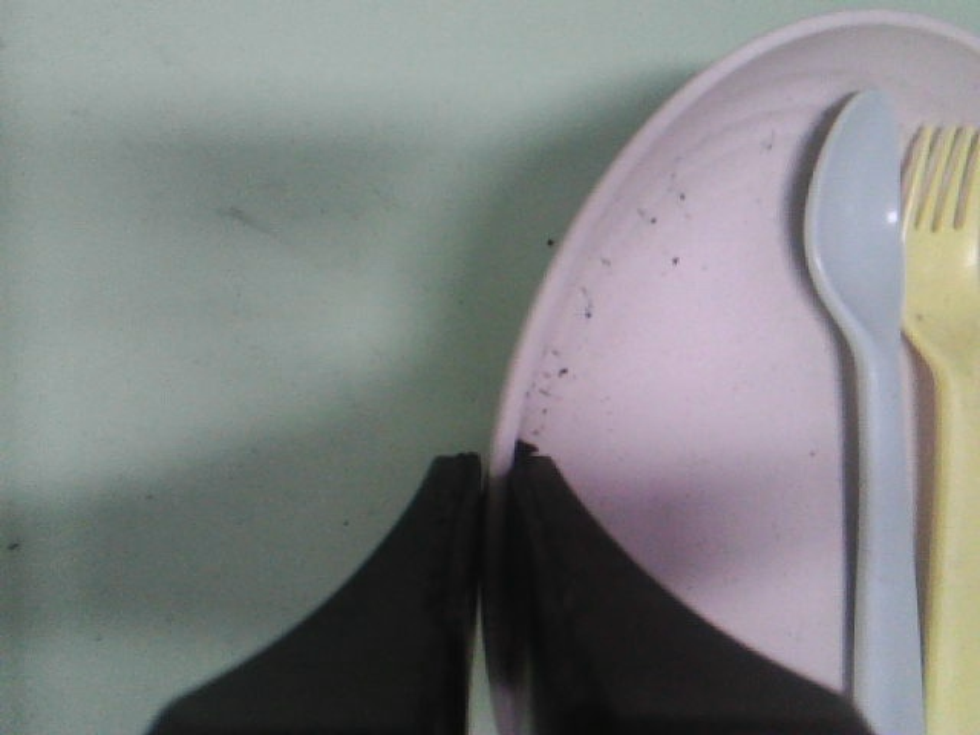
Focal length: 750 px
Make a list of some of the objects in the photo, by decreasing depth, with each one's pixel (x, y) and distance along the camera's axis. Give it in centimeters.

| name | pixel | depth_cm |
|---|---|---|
| yellow fork | [942, 172] | 19.5 |
| light blue spoon | [853, 244] | 18.5 |

